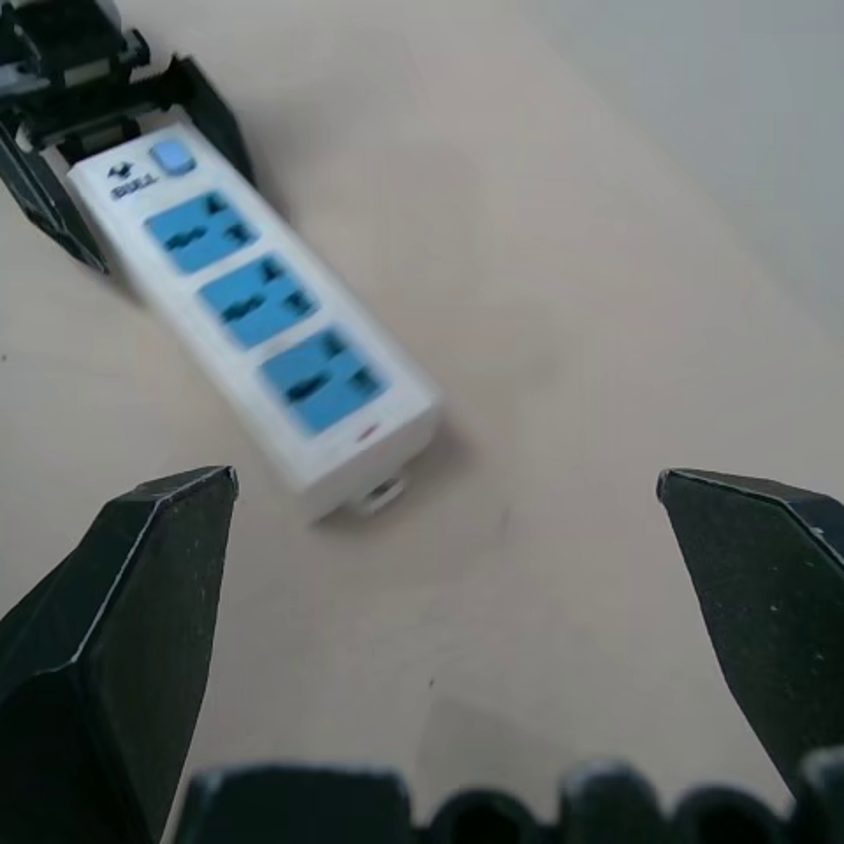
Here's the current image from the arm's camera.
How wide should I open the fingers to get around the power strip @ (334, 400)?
roughly 0.059 metres
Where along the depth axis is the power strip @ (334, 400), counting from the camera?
The camera is 0.230 metres from the power strip @ (334, 400).
